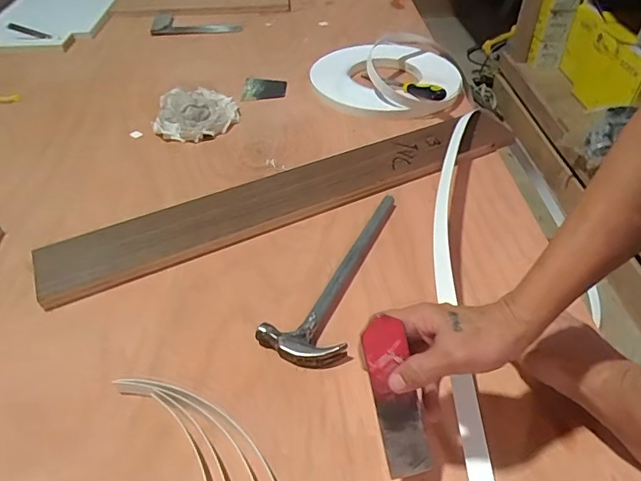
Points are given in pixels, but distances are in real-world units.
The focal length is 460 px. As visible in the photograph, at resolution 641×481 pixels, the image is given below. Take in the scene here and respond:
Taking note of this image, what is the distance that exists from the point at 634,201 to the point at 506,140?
0.48 metres

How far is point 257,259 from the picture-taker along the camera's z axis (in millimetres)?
651

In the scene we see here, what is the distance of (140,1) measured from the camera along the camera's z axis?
1.17 metres

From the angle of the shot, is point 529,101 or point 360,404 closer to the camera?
point 360,404

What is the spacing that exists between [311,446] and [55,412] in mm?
272

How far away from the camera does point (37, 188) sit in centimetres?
68.1

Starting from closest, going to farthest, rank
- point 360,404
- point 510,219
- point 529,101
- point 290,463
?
point 290,463, point 360,404, point 510,219, point 529,101

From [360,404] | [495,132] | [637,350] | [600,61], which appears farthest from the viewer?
[600,61]

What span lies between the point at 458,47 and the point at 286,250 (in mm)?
1780

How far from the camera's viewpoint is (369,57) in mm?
1017

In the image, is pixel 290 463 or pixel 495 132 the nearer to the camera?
pixel 290 463

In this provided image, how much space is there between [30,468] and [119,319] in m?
0.17

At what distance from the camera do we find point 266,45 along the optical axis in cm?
114.6

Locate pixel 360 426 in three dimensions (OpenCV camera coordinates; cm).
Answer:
(4.1, 19.2, 47.7)

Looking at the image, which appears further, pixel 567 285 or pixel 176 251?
pixel 176 251

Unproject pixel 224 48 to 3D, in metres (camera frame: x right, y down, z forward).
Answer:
(-0.232, -0.467, 1.125)

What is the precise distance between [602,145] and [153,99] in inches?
41.24

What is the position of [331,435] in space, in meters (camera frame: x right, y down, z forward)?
(0.011, 0.199, 0.472)

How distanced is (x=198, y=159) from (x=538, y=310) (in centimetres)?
61.6

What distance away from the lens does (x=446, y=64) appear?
3.306 feet

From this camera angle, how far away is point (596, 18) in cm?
136.3

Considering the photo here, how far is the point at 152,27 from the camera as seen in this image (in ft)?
3.77

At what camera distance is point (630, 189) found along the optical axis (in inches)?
14.13
